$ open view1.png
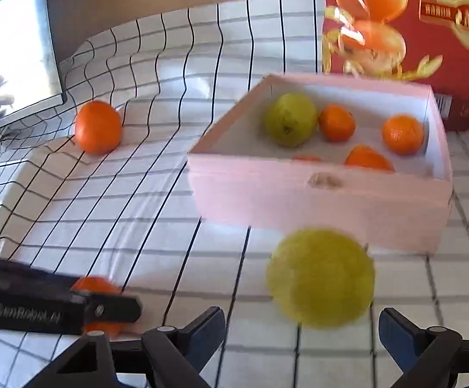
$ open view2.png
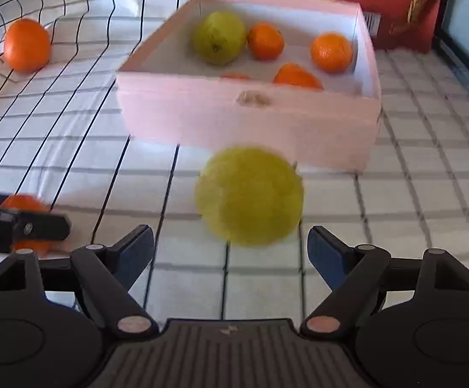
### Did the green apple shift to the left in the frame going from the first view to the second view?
Yes

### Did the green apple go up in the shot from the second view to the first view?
No

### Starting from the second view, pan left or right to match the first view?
Left

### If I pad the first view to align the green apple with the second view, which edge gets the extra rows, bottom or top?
Bottom

